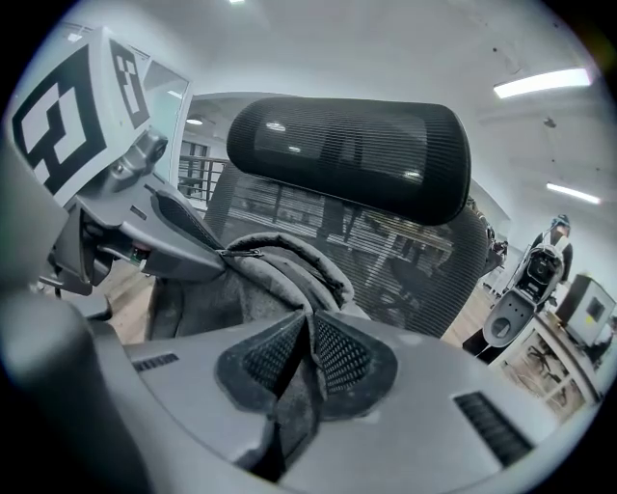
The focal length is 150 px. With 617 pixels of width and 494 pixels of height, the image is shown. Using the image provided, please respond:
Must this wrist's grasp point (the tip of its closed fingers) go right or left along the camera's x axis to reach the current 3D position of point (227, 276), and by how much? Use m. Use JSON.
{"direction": "left", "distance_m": 0.079}

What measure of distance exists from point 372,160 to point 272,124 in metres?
0.166

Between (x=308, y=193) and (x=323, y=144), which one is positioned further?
(x=308, y=193)

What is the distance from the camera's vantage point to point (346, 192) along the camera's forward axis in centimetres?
19.2

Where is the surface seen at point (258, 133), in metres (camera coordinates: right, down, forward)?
(-0.084, -0.177, 0.196)

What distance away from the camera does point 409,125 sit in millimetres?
123

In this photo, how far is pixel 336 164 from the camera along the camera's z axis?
0.597ft

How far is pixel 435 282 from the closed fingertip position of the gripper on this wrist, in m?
0.184

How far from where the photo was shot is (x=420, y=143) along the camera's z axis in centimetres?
11.7

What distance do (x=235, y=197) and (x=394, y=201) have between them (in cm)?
28.0

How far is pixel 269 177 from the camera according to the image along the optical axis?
23.9cm

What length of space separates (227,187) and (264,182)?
0.314 ft

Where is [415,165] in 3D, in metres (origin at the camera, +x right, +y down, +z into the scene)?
(0.114, -0.084, 0.126)

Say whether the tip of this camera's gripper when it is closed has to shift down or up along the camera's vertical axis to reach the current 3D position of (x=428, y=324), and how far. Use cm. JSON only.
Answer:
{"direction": "down", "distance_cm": 5.9}

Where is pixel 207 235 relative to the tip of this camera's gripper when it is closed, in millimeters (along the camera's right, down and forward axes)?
(-102, -60, 28)

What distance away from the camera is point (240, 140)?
201mm

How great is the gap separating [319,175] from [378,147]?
88 mm

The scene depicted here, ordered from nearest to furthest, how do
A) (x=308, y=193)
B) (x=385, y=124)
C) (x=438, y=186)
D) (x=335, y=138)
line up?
(x=438, y=186), (x=385, y=124), (x=335, y=138), (x=308, y=193)

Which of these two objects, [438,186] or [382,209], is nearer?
[438,186]

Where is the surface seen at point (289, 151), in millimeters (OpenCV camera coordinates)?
(-32, -139, 200)

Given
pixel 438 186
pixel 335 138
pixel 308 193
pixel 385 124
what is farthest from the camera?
pixel 308 193

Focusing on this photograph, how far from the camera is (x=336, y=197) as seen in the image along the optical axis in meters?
0.209

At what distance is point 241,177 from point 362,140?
0.238 metres

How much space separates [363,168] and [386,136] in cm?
4.9

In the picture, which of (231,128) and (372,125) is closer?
(372,125)

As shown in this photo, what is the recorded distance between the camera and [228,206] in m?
0.272

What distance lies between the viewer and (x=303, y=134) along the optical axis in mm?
187
